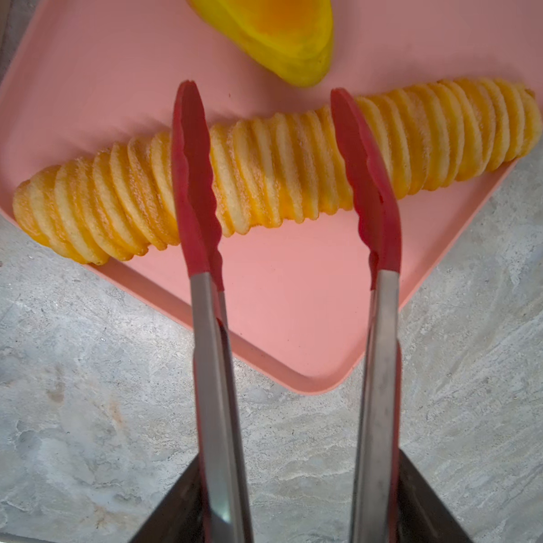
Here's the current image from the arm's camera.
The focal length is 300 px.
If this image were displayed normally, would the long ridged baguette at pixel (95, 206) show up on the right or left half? left
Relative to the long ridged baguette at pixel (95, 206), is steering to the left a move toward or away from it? toward
